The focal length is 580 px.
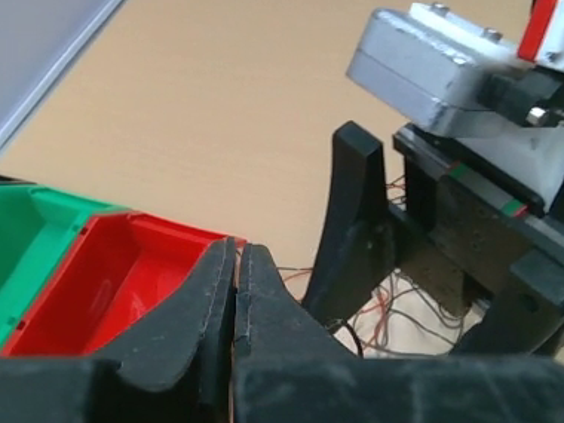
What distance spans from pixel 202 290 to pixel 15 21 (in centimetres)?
69.9

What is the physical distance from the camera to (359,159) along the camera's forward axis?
221 millimetres

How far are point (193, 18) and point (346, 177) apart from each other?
1.951ft

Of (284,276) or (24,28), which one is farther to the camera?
(24,28)

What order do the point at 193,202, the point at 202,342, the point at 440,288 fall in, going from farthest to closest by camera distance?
the point at 193,202, the point at 440,288, the point at 202,342

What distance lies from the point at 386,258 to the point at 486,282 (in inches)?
2.29

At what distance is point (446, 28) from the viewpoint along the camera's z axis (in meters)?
0.158

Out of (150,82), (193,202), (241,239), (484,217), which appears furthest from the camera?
(150,82)

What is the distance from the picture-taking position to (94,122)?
67.3cm

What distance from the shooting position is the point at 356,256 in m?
0.250

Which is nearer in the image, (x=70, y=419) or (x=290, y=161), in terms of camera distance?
(x=70, y=419)

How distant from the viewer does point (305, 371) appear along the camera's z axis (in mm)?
34

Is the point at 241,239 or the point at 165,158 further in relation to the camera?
the point at 165,158

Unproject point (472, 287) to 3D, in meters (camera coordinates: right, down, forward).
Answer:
(0.078, 0.031, 0.242)

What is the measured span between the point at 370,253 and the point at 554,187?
8.8 cm

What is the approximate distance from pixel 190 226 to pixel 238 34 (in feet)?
1.025

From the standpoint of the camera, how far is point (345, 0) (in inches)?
28.33

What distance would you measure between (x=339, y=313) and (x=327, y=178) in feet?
0.996

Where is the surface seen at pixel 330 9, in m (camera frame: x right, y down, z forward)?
(0.060, -0.251, 0.715)

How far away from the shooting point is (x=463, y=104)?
156mm

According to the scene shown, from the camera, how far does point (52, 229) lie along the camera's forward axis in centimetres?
58.2

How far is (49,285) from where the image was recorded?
1.485 feet

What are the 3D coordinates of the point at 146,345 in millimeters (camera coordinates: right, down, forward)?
(-19, 19, 82)
